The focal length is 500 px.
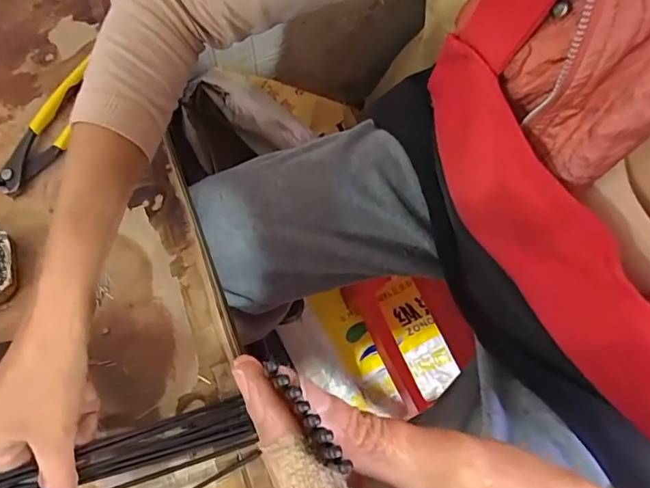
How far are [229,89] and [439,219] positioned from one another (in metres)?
0.536

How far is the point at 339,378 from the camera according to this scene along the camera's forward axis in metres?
1.030

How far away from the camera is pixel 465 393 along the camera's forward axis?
47.6 centimetres

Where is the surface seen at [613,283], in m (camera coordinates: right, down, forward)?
(0.135, 0.019, 0.263)

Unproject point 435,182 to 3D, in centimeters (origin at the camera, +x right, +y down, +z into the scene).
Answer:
(10.5, -6.2, 51.4)

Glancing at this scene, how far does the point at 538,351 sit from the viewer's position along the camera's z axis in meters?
0.490

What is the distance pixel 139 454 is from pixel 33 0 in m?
0.421

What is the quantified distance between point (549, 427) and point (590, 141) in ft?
0.929

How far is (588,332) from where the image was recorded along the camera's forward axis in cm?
29.3

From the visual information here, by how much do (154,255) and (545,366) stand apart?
35.7 centimetres

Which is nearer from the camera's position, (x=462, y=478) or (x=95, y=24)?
(x=462, y=478)

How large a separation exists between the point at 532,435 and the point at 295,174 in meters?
0.291

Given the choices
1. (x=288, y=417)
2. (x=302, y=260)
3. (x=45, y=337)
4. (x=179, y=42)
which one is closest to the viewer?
(x=288, y=417)

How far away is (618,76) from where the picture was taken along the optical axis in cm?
21.9

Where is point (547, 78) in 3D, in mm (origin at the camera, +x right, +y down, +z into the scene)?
(99, -75, 242)

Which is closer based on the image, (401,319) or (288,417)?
(288,417)

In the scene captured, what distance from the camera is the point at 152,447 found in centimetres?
32.3

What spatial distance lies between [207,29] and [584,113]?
0.235 metres

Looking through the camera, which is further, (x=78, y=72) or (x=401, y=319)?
(x=401, y=319)

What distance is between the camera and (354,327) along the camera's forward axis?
108.1 cm

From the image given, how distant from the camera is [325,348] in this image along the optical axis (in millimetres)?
1052

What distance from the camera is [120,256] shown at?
374 millimetres

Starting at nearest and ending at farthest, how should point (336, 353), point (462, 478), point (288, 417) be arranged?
point (288, 417), point (462, 478), point (336, 353)
